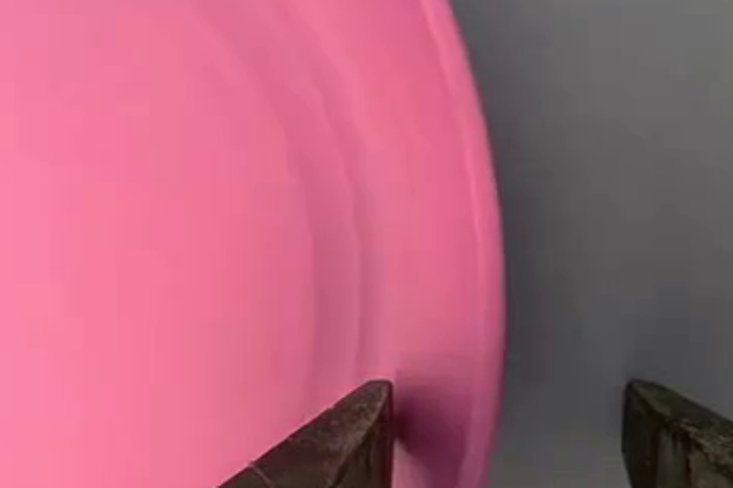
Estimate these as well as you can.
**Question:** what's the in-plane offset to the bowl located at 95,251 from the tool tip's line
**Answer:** 3.0 inches left / 0.8 inches up

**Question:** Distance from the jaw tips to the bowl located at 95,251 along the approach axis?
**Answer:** 0.8 inches

